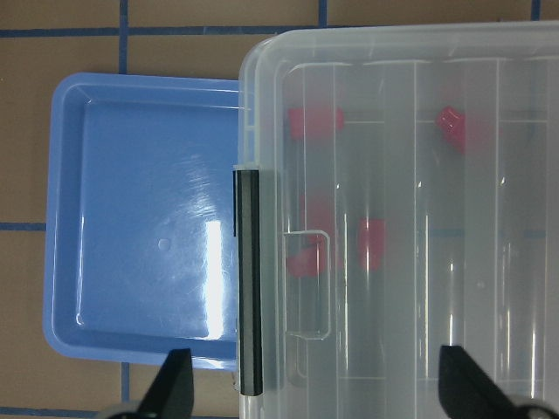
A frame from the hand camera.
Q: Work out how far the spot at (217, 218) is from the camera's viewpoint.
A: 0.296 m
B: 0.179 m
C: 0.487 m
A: C
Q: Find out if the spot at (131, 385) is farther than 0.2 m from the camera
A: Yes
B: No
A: A
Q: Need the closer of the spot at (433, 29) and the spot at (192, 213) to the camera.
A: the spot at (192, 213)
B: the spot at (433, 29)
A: B
